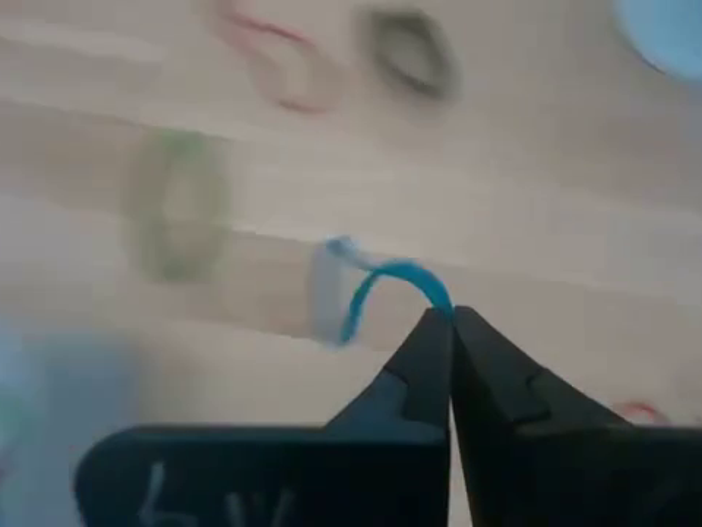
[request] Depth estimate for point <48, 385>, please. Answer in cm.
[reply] 24.1
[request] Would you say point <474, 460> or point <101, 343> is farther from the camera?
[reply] point <101, 343>
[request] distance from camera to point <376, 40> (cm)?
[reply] 24.9
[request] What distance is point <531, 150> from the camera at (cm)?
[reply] 23.9
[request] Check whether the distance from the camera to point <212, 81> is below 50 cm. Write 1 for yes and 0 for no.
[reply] 1
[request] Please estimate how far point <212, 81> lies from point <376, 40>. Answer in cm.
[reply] 8.8
